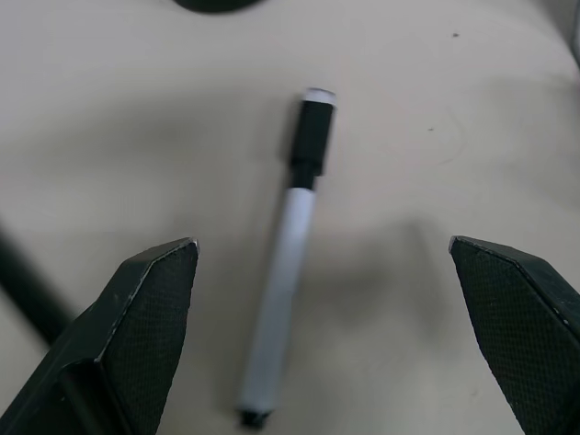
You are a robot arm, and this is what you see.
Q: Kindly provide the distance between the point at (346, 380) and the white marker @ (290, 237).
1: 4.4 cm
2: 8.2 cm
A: 1: 4.4 cm
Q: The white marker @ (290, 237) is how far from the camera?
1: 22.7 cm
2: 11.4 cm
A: 2: 11.4 cm
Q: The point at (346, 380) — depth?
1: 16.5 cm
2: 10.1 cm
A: 2: 10.1 cm
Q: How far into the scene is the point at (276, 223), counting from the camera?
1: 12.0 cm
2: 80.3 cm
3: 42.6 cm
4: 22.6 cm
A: 1: 12.0 cm
